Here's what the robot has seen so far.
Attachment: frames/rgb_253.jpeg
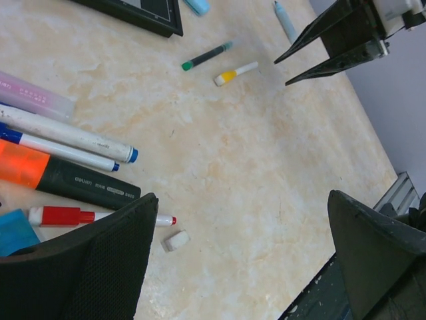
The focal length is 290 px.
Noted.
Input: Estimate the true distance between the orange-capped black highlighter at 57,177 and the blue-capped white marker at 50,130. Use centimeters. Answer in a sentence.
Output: The distance separating the orange-capped black highlighter at 57,177 and the blue-capped white marker at 50,130 is roughly 3.8 cm.
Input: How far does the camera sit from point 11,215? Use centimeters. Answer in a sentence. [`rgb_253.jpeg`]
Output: Along the camera's viewing axis, point 11,215 is 19.8 cm out.
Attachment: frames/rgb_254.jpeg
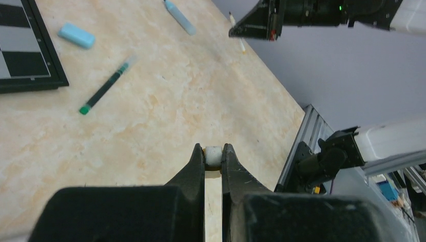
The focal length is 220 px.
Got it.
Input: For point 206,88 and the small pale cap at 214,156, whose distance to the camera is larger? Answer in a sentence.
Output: As for point 206,88 and the small pale cap at 214,156, the farther away is point 206,88.
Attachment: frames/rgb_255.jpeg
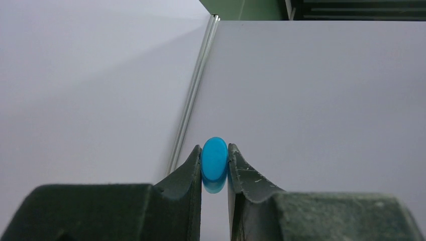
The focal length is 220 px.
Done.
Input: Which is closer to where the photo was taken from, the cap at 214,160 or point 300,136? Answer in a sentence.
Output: In this photo, of the cap at 214,160 and point 300,136, the one closer to the camera is the cap at 214,160.
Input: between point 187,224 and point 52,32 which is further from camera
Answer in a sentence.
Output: Of the two, point 187,224 and point 52,32, the farther is point 52,32.
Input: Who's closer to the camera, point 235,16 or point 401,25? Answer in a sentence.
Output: In this photo, of point 235,16 and point 401,25, the one closer to the camera is point 401,25.
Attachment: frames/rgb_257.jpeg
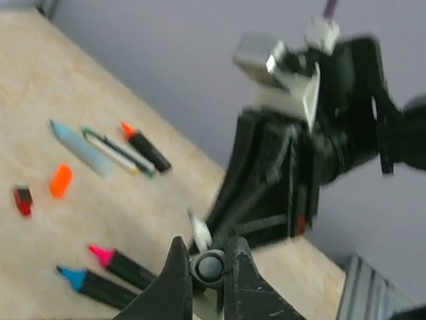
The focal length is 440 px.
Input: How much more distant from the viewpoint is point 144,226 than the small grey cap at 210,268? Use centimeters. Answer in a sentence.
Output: With the small grey cap at 210,268 set to zero depth, point 144,226 sits at 41.6 cm.
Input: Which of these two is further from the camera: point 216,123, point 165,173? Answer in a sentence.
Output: From the camera's viewpoint, the farther of point 216,123 and point 165,173 is point 216,123.
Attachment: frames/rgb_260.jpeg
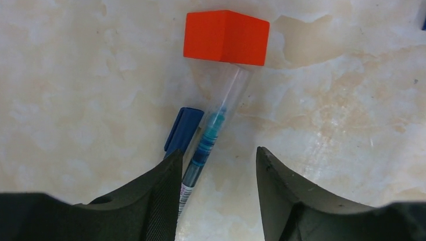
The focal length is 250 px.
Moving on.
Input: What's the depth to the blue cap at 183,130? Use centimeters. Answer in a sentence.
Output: The distance from the camera to the blue cap at 183,130 is 15.3 cm.
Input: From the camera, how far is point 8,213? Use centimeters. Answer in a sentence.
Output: Along the camera's viewing axis, point 8,213 is 3.4 cm out.
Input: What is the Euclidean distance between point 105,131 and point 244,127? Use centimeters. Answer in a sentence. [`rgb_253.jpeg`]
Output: Point 105,131 and point 244,127 are 18.5 cm apart.
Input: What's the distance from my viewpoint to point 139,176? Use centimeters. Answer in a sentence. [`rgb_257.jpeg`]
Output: The depth of point 139,176 is 61.0 cm.
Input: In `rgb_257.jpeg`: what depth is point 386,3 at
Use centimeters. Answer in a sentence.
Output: The camera sees point 386,3 at a depth of 64.2 cm.
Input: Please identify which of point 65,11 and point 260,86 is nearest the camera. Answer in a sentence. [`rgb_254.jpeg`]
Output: Looking at point 65,11 and point 260,86, what sits nearer the lens is point 65,11.
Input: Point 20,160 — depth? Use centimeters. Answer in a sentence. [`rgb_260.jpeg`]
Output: Point 20,160 appears at a camera distance of 18.0 cm.
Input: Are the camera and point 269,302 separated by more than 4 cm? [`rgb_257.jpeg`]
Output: Yes.
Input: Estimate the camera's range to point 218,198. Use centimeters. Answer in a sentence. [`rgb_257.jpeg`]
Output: The estimated depth of point 218,198 from the camera is 35.5 cm.
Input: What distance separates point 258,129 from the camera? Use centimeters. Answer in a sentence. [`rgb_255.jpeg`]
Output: As far as I can tell, point 258,129 is 81.5 cm from the camera.
